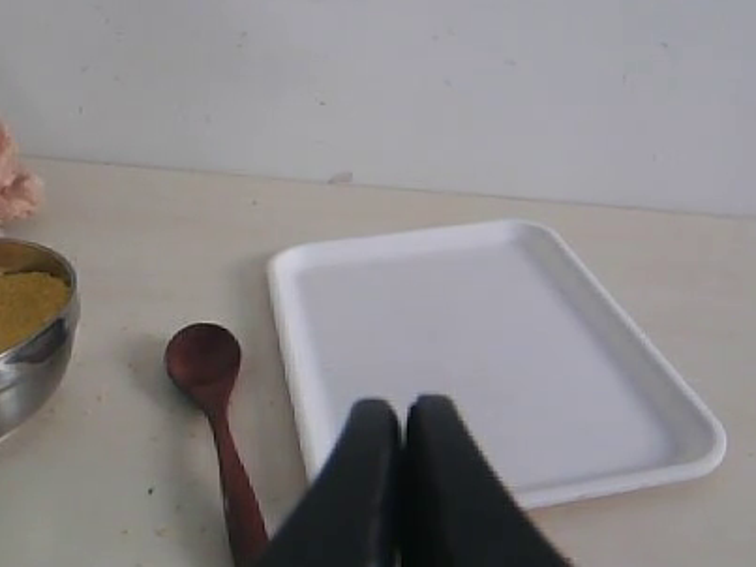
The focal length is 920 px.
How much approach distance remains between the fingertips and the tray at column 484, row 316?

40.1 centimeters.

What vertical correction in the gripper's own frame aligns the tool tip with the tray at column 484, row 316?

For the arm to point straight at the tray at column 484, row 316, its up/down shift in the gripper's own frame is 18.0 centimeters down.

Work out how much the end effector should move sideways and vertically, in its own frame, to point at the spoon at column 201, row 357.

You'd move 10.8 centimeters to the left and 17.5 centimeters down.

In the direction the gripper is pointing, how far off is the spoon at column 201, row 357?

Estimated 34.3 centimeters.

